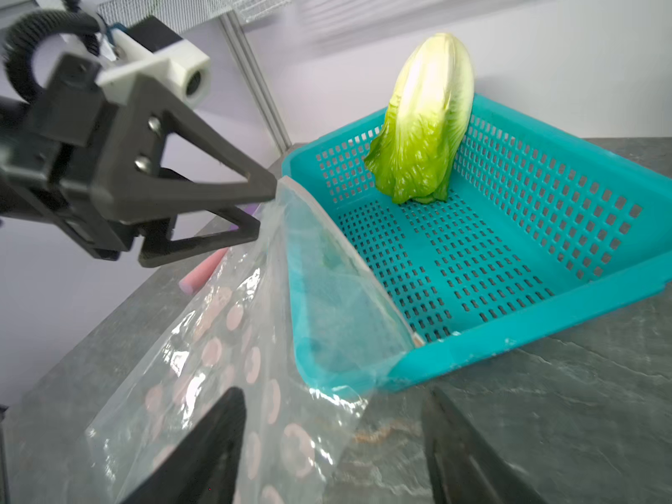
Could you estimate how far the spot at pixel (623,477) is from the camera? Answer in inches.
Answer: 7.2
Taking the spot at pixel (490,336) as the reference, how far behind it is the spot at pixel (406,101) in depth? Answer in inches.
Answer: 6.9
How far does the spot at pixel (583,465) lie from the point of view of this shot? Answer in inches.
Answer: 7.5
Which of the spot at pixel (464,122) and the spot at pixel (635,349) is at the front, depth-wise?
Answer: spot at pixel (635,349)
